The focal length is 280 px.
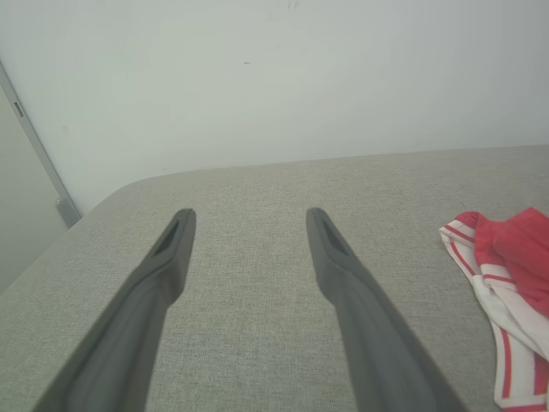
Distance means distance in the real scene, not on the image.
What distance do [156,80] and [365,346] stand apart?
706mm

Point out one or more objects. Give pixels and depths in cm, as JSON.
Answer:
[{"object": "garment", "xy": [542, 297], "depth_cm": 19.5}]

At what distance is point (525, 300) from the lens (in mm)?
203

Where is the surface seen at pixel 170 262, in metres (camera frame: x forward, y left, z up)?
(0.081, 0.030, -0.017)

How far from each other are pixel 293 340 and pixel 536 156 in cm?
44.5

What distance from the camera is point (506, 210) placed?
11.88 inches

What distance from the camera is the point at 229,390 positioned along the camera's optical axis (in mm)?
193

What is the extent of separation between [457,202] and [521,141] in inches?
19.45

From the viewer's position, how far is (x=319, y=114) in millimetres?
637

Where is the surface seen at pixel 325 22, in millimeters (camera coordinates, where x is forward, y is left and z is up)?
(540, -101, 365)

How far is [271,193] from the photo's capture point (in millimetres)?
403

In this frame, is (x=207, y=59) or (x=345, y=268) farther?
(x=207, y=59)

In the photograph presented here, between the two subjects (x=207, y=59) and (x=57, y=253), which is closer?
(x=57, y=253)

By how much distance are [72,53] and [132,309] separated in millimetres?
774

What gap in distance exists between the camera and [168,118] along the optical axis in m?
0.67

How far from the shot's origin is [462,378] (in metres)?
0.18

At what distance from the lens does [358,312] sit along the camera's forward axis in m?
0.07

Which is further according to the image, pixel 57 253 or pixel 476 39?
pixel 476 39
